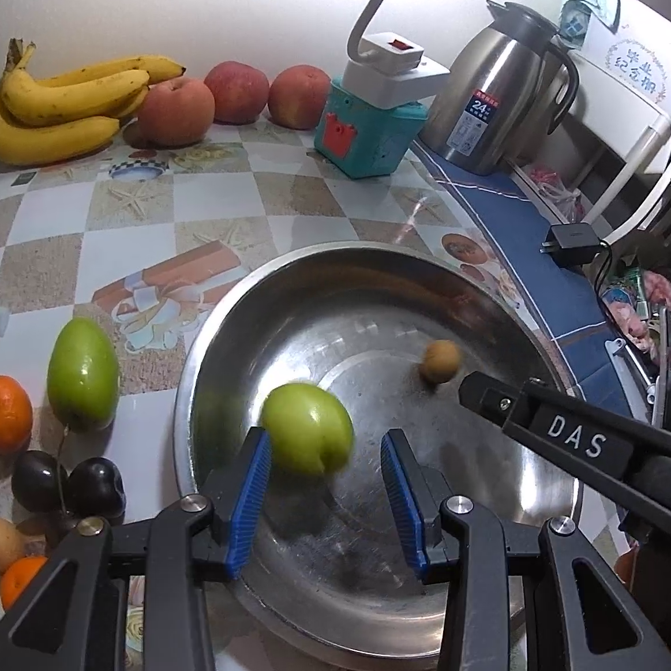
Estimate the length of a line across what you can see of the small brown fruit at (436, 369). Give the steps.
Actual size ≈ 3.0 cm
Edges: (429, 385), (451, 341)
Apparent size = √((451 − 429)² + (385 − 341)²) = 49 px
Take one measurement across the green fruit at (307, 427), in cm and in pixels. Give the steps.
Actual size ≈ 4.0 cm
Edges: (290, 382), (325, 475)
Apparent size = √((325 − 290)² + (475 − 382)²) = 99 px
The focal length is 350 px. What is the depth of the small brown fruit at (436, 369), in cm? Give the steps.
Distance = focal length × actual size ÷ apparent size = 350 × 3.0 ÷ 49 = 21.4 cm
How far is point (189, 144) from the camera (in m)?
0.280
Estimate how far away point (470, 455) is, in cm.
19.3
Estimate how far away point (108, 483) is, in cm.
11.7
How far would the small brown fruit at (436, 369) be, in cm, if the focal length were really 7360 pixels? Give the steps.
Distance = focal length × actual size ÷ apparent size = 7360 × 3.0 ÷ 49 = 450.6 cm
